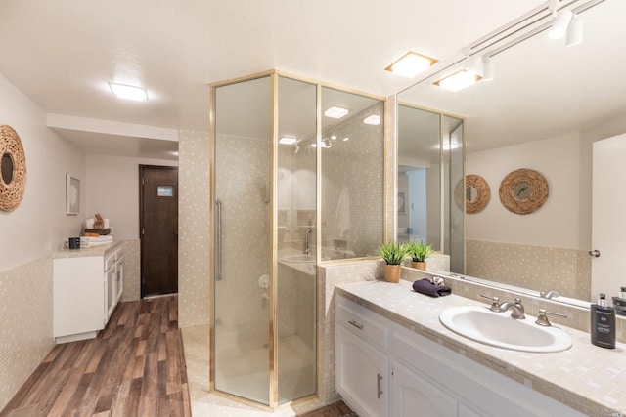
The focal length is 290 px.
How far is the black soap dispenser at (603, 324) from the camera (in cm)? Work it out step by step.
Edge pixels: (603, 293), (603, 347)
Real size ≈ 21.4 cm
Size in the image = 347 - 293 = 54 px
Distance from the camera = focal length · real size / size in the image = 290 · 21.4 / 54 = 114.9 cm
